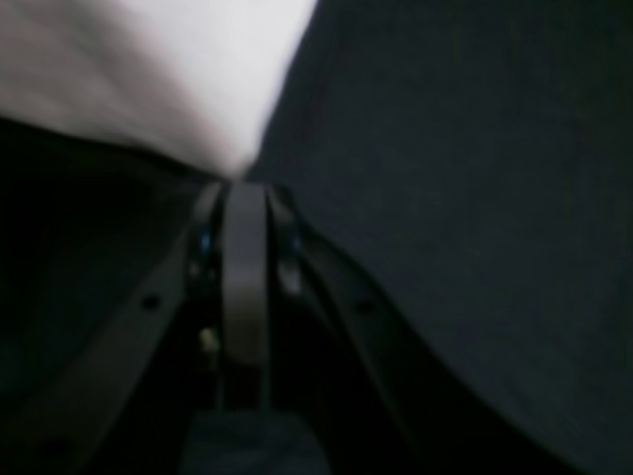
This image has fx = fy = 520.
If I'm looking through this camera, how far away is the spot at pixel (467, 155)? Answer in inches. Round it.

Around 7 in.

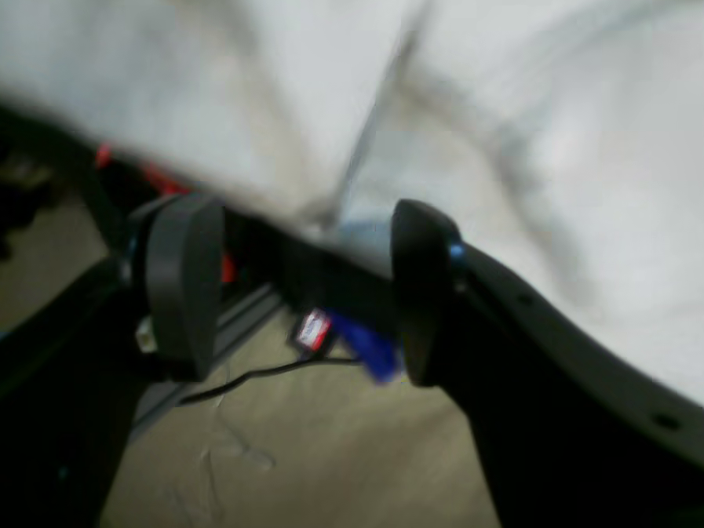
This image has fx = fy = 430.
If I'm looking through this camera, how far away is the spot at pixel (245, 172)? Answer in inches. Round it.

Around 6 in.

